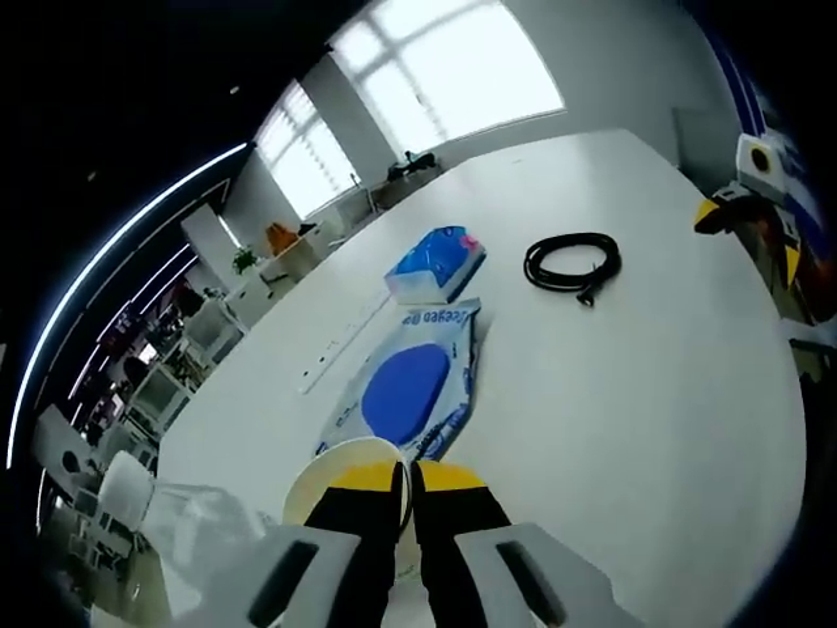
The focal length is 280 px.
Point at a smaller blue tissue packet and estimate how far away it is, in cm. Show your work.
Position in the image: (440, 264)
Endpoints: (413, 247), (458, 292)
Span in pixels = √((458 - 413)² + (292 - 247)²) = 64 px
Real span ≈ 9.0 cm
Depth = focal length × real span / span in pixels = 280 × 9.0 / 64 = 39.4 cm
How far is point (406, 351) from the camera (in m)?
0.304
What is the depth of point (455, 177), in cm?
122.4
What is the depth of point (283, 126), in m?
3.120
